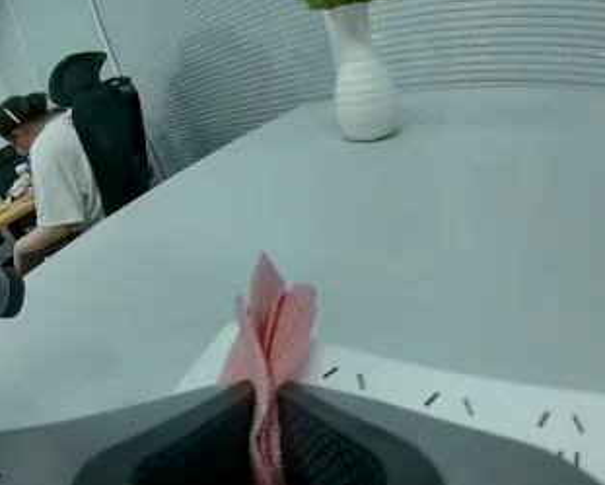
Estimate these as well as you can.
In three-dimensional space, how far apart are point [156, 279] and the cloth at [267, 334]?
Roughly 8 in.
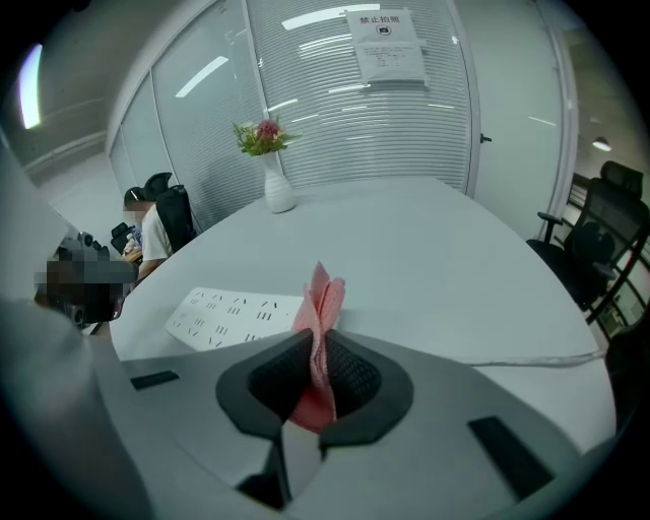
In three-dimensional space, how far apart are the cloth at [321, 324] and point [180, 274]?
Roughly 17 in.
